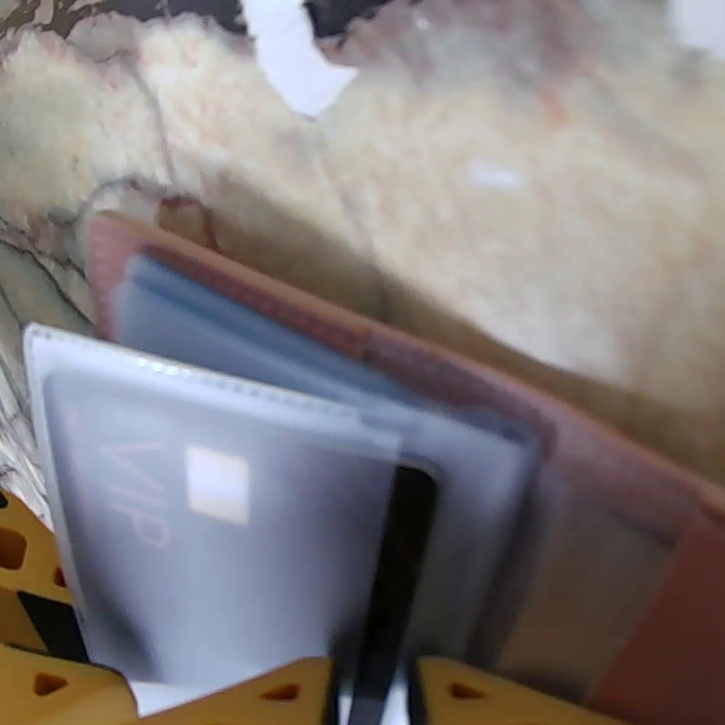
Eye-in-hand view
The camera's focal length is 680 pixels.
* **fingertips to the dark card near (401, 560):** 2 centimetres
